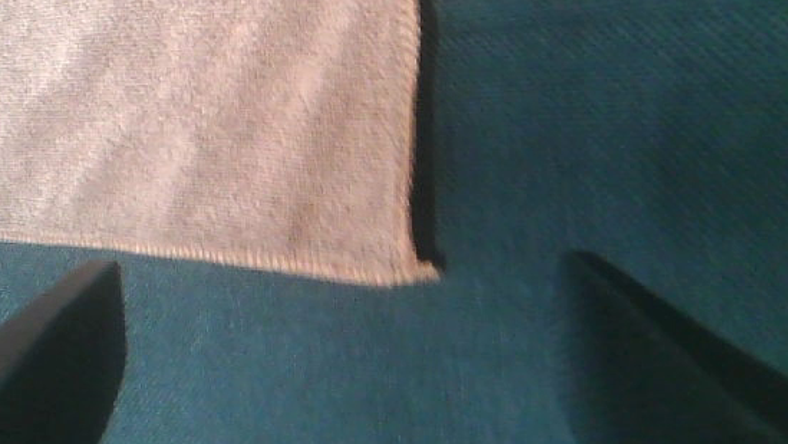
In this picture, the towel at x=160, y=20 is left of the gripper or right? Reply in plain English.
Left!
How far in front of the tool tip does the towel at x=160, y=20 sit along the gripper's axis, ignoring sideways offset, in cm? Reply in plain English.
Still 11.0 cm.
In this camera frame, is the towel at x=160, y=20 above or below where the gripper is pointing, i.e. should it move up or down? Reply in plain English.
Up from the camera's view.
